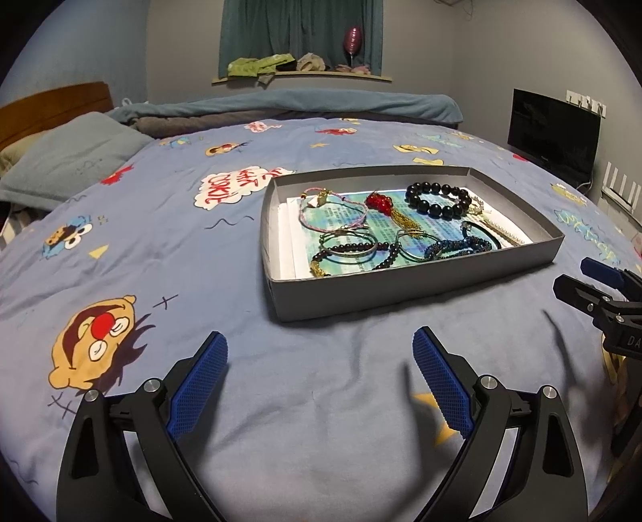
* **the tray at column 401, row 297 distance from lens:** 15.6 centimetres.
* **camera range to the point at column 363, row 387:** 11.5 centimetres.
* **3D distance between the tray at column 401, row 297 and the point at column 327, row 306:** 4.9 centimetres.
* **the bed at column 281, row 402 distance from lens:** 10.8 centimetres.
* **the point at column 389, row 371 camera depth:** 12.2 centimetres.
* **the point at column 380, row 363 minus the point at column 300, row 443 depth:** 3.5 centimetres.
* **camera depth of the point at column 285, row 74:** 164.0 centimetres.
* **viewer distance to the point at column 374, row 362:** 12.7 centimetres.
